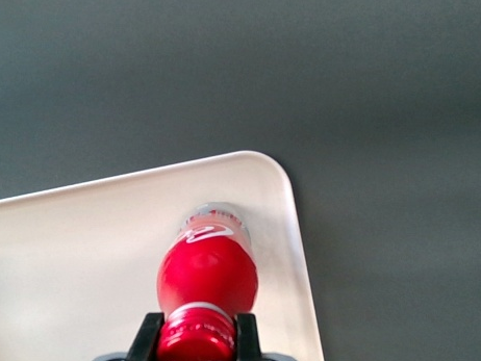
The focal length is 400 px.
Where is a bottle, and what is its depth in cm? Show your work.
Pixel: (207, 275)
Edge pixels: (159, 302), (252, 303)
Size in the image = sqrt((252 - 159)^2 + (303 - 302)^2) = 93 px
Physical size: about 4.0 cm
Depth = focal length * physical size / size in the image = 400 * 4.0 / 93 = 17.2 cm
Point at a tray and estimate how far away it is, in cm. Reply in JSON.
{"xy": [41, 278], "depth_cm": 31.9}
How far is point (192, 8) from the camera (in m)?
0.306
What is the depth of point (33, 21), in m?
0.313
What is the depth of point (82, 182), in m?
0.315
